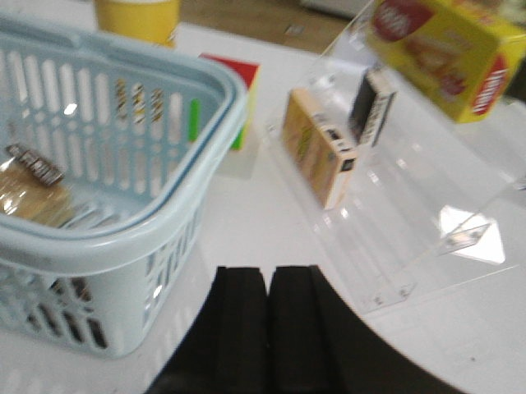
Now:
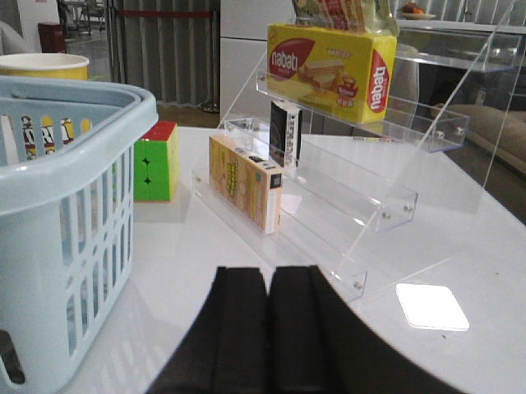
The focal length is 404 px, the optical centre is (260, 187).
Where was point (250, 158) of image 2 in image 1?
[326, 132]
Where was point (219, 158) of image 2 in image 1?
[296, 117]
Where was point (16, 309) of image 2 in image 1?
[105, 308]
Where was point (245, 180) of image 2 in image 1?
[316, 153]
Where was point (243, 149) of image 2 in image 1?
[322, 117]
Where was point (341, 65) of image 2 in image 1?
[455, 54]
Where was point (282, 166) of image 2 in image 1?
[357, 145]
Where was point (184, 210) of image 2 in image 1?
[251, 163]
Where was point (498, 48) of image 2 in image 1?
out of view
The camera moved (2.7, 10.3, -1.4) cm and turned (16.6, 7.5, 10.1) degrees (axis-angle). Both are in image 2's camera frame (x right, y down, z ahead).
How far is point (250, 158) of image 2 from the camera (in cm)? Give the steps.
In image 1: (326, 132)
Lens distortion: small
Without the rotation = (326, 132) rotated by (-16.6, -7.5, -10.1) degrees = (272, 243)
Disparity in y = 243 - 158 = 85 px
Pixels from centre = 243 - 187 = 56 px
Depth = (focal length · move down - pixels from centre · move ahead) / disparity = (404 · 10.3 - 56 · (-1.4)) / 85 = (4161.2 - (-78.4)) / 85 = 4239.6 / 85 = 49.9 cm
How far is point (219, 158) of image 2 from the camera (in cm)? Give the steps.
In image 1: (296, 117)
Lens distortion: small
Without the rotation = (296, 117) rotated by (-16.6, -7.5, -10.1) degrees = (240, 234)
Disparity in y = 234 - 158 = 76 px
Pixels from centre = 234 - 187 = 47 px
Depth = (focal length · move down - pixels from centre · move ahead) / disparity = (404 · 10.3 - 47 · (-1.4)) / 76 = (4161.2 - (-65.8)) / 76 = 4227 / 76 = 55.6 cm
